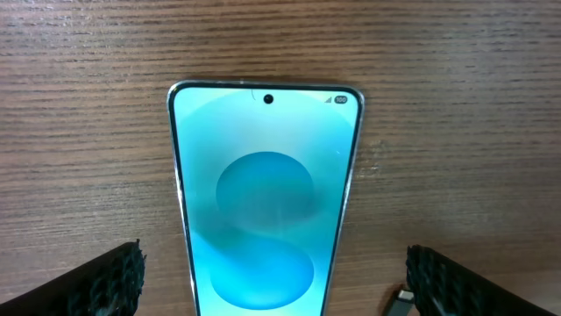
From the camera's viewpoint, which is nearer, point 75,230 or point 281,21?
point 281,21

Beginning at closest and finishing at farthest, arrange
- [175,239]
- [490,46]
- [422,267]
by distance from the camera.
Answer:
1. [422,267]
2. [490,46]
3. [175,239]

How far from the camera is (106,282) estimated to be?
0.08 m

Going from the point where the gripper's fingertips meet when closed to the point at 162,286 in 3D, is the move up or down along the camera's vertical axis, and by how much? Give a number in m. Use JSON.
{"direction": "down", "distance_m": 0.034}

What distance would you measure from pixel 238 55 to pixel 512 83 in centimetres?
11.5

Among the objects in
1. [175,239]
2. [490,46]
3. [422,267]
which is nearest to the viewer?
[422,267]

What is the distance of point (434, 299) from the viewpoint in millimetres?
84

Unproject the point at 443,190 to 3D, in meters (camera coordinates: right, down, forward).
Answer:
(0.081, 0.016, 0.141)

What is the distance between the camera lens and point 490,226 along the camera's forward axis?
0.513 feet

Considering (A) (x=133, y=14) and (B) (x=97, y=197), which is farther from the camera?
(B) (x=97, y=197)

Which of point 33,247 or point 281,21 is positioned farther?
point 33,247

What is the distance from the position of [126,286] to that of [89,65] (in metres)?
0.08

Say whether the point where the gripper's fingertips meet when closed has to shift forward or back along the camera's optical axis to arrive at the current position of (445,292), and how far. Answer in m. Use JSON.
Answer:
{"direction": "back", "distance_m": 0.017}

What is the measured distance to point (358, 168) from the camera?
0.13m

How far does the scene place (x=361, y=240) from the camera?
15.0cm

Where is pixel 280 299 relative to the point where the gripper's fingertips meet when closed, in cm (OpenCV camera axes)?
(0.0, 4.1, 5.6)

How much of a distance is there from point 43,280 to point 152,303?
53 millimetres

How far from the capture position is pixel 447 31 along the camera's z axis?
10.6 cm

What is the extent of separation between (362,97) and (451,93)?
41 millimetres

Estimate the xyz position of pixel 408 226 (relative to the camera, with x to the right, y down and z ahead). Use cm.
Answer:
(6.7, 3.6, 15.0)

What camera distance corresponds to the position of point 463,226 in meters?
0.15

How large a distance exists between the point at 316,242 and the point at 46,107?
0.404 ft

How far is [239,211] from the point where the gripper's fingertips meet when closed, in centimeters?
3.5

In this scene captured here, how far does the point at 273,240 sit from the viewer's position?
132 millimetres

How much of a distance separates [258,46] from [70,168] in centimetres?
9.0

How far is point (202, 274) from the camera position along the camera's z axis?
0.14m

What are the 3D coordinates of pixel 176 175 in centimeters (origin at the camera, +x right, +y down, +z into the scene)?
(-4.3, 0.7, 11.6)
